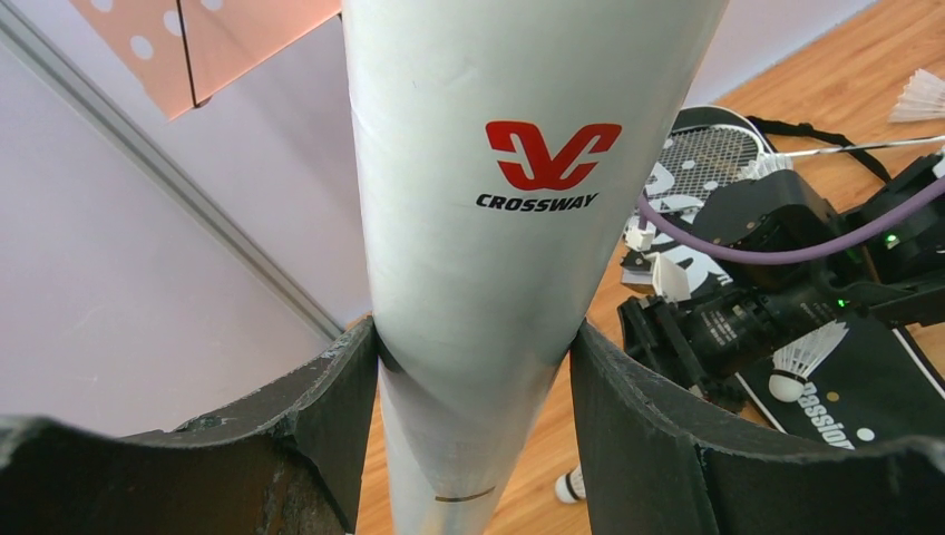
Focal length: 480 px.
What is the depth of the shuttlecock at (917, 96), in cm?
55.7
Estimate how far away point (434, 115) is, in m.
0.077
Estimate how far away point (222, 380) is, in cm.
55.9
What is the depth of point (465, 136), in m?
0.078
